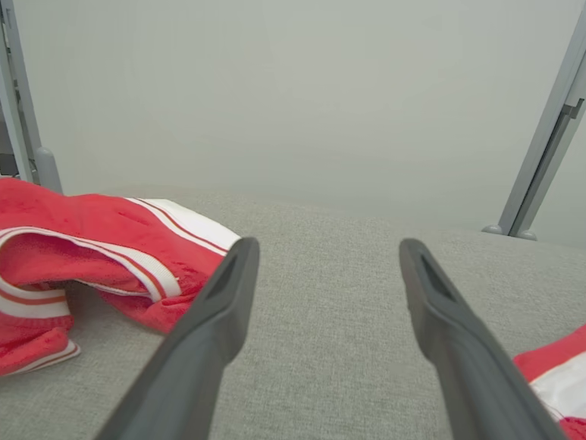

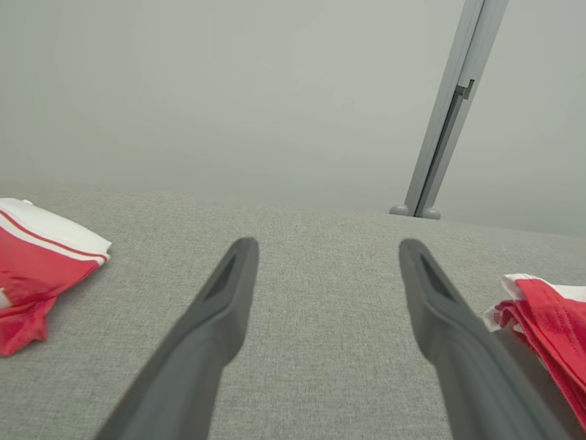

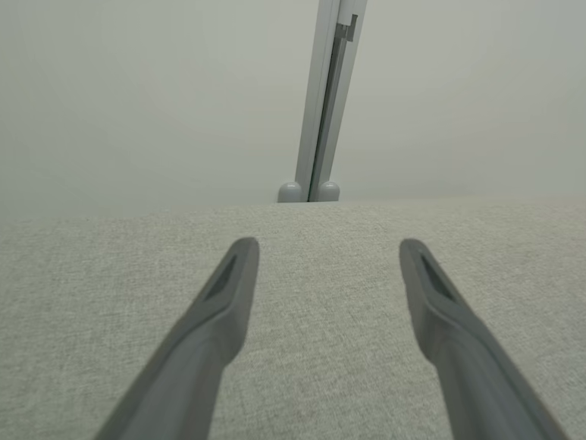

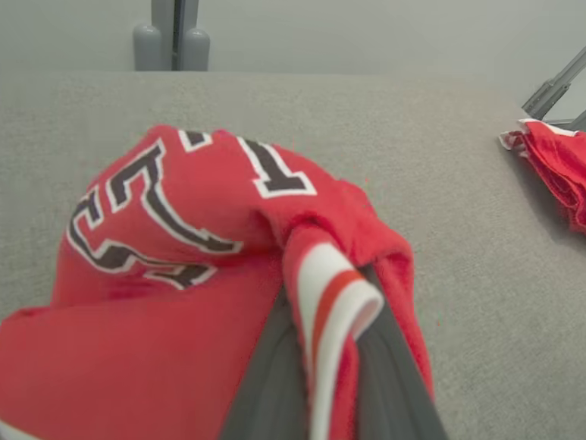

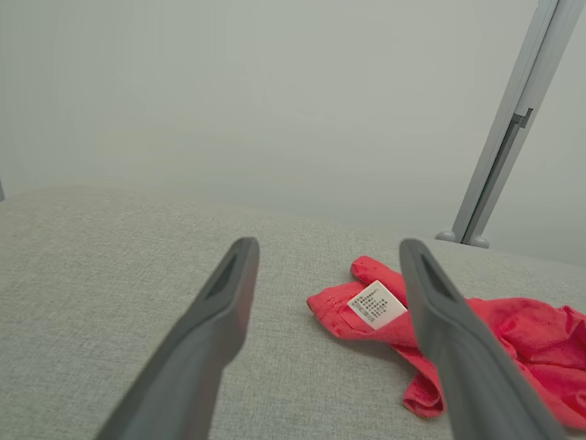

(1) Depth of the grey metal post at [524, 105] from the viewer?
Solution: Around 597mm.
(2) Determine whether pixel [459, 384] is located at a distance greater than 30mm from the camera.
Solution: Yes.
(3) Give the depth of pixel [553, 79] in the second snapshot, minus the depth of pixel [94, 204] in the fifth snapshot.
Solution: 178mm.
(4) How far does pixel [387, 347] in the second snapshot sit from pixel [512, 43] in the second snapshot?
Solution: Around 598mm.
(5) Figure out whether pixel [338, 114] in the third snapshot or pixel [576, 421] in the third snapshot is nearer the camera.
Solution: Pixel [576, 421] in the third snapshot.
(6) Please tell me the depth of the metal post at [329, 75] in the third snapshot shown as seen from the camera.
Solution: Around 565mm.
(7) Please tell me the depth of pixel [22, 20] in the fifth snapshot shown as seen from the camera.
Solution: Around 684mm.
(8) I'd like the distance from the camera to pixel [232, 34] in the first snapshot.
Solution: Around 659mm.
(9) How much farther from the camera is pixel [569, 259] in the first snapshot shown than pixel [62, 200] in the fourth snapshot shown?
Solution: 149mm.
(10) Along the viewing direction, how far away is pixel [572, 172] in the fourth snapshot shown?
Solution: Around 344mm.
